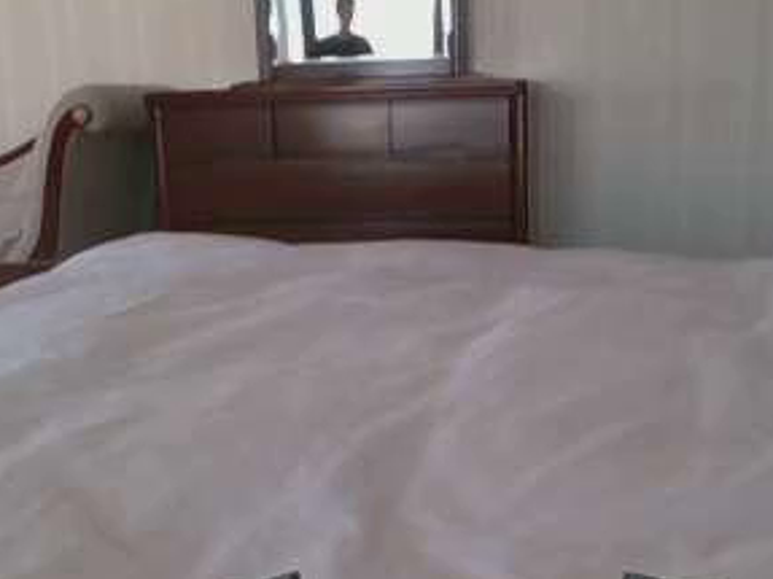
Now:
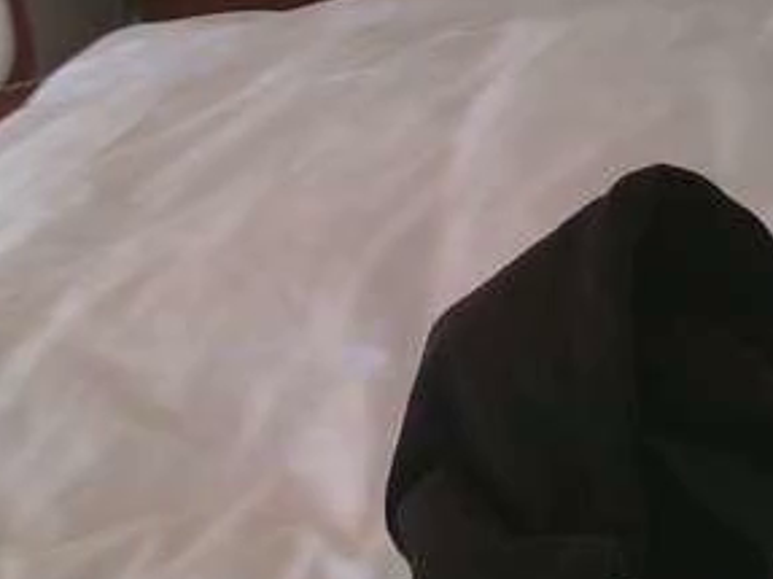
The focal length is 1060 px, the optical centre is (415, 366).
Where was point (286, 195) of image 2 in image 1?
[283, 379]
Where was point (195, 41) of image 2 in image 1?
[219, 251]
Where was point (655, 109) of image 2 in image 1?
[646, 368]
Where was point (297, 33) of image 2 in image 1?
[317, 261]
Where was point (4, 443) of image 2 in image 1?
out of view
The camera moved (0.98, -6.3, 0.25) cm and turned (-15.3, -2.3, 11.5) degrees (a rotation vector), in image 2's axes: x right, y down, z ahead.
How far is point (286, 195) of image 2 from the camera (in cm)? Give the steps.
Match in image 1: (283, 379)
Lens distortion: small
With the camera's turn undone = (283, 379) rotated by (15.3, 2.3, -11.5) degrees = (299, 115)
Disparity in y = 115 − 195 = -80 px
Pixels from centre = 115 − 366 = -251 px
Depth = (focal length × move down − pixels from centre × move ahead) ÷ disparity = (1060 × (-6.3) − (-251) × 0.25) ÷ (-80) = (-6678 − (-62.75)) ÷ (-80) = -6615.25 ÷ (-80) = 82.7 cm
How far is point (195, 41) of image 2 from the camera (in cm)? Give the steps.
Match in image 1: (219, 251)
Lens distortion: small
With the camera's turn undone = (219, 251) rotated by (15.3, 2.3, -11.5) degrees = (202, -6)
Disparity in y = -6 − 41 = -47 px
Pixels from centre = -6 − 366 = -372 px
Depth = (focal length × move down − pixels from centre × move ahead) ÷ disparity = (1060 × (-6.3) − (-372) × 0.25) ÷ (-47) = (-6678 − (-93)) ÷ (-47) = -6585 ÷ (-47) = 140.1 cm
